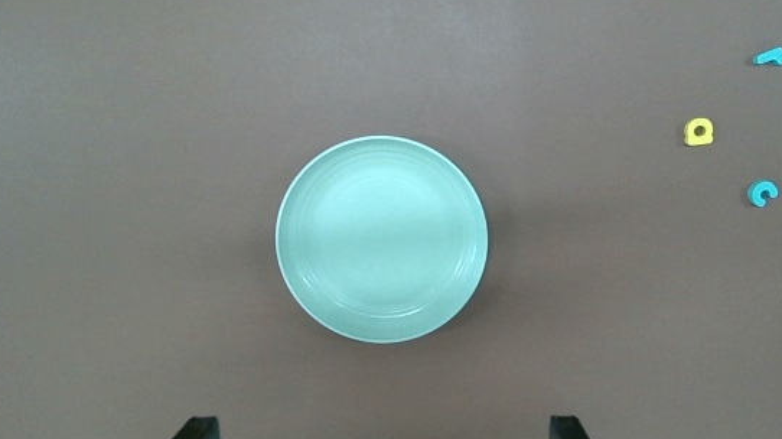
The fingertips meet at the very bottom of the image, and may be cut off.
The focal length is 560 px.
Operator: In this wrist-cam shot, is the pale mint-green plate @ <380, 225> on the left or the right side of the fingers?
Robot: left
Operator: To have my jaws aim straight at the pale mint-green plate @ <380, 225>, which way in my camera view: up or down?
Robot: up
Operator: Measured only along the gripper's pointing direction, how far away from the fingertips is the pale mint-green plate @ <380, 225> (inches)?
Robot: 14.8in
